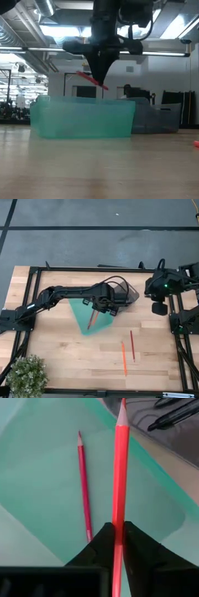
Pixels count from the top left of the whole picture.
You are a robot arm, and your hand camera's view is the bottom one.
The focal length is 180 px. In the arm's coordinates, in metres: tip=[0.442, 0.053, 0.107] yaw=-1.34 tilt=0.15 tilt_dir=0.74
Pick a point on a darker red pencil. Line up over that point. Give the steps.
Darker red pencil: at (83, 486)
Going straight down, the gripper lands at: (112, 494)
Offset right in the picture ≈ -0.036 m
Offset up in the picture ≈ 0.010 m
Picture right, in the arm's axes = (cos(yaw), sin(yaw)) = (cos(-1.34), sin(-1.34)) = (0.229, -0.973)
Picture up, in the arm's axes = (-sin(yaw), cos(yaw)) = (0.973, 0.229)
Move = offset right * picture right + offset up * picture up = -0.036 * (0.229, -0.973) + 0.010 * (0.973, 0.229) = (0.001, 0.037) m
Target = tip + move = (0.442, 0.053) + (0.001, 0.037) = (0.443, 0.090) m
Distance to move = sqrt(0.001^2 + 0.037^2) = 0.037 m
Lined up before moving (within 0.02 m)? 0.037 >= 0.02, so no
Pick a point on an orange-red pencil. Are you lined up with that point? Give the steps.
Orange-red pencil: at (119, 475)
Going straight down, the gripper lands at: (112, 494)
Offset right in the picture ≈ 0.003 m
Offset up in the picture ≈ 0.033 m
Picture right, in the arm's axes = (cos(yaw), sin(yaw)) = (cos(-1.34), sin(-1.34)) = (0.229, -0.973)
Picture up, in the arm's axes = (-sin(yaw), cos(yaw)) = (0.973, 0.229)
Move = offset right * picture right + offset up * picture up = 0.003 * (0.229, -0.973) + 0.033 * (0.973, 0.229) = (0.033, 0.005) m
Target = tip + move = (0.442, 0.053) + (0.033, 0.005) = (0.475, 0.058) m
Distance to move = sqrt(0.033^2 + 0.005^2) = 0.033 m
Lined up (within 0.02 m)? 0.033 >= 0.02, so no
